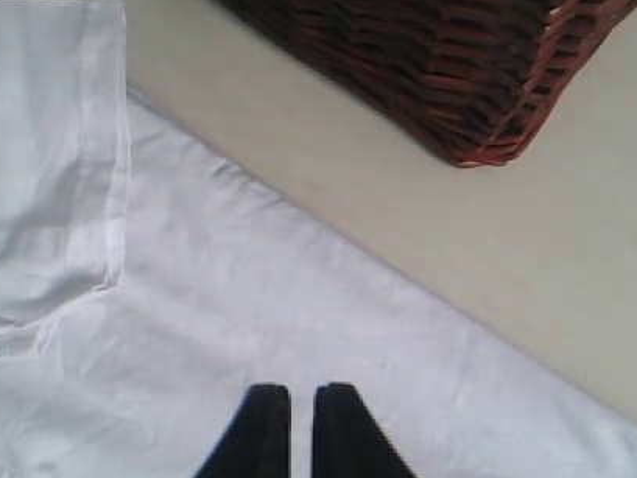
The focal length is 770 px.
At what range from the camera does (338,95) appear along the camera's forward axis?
1.389 feet

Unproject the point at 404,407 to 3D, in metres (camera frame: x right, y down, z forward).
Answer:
(0.039, 0.077, 0.356)

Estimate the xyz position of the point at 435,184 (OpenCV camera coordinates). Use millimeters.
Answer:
(61, -28, 402)

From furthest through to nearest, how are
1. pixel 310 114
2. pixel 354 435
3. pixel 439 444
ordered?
pixel 310 114 > pixel 439 444 > pixel 354 435

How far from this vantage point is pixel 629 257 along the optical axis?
0.383 meters

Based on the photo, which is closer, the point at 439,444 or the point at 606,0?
the point at 606,0

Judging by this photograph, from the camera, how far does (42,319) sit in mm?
369

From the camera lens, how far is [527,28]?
0.283 metres

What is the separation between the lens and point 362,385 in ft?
1.183

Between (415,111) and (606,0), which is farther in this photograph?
(415,111)

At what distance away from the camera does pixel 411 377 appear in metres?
0.360

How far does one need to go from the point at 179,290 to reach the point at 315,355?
75mm

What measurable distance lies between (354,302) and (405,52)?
121 mm

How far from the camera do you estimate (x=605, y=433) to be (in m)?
0.349

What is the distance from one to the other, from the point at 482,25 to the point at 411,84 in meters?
0.072

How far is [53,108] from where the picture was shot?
393 mm

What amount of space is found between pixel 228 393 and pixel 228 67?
0.605ft

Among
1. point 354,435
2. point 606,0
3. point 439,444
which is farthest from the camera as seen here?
point 439,444

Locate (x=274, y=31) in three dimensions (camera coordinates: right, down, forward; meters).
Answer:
(-0.024, -0.113, 0.418)

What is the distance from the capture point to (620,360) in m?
0.366

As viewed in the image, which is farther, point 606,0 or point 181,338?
point 181,338

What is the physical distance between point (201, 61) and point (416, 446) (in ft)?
0.787

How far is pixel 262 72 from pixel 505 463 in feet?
0.788
